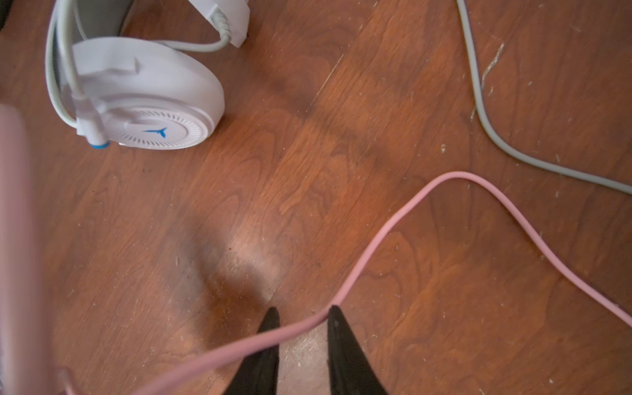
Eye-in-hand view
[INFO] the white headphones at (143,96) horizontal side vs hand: left
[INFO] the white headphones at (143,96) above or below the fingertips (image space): above
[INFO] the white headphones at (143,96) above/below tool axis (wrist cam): 8 centimeters up
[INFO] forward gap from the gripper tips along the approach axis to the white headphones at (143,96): 8 centimeters
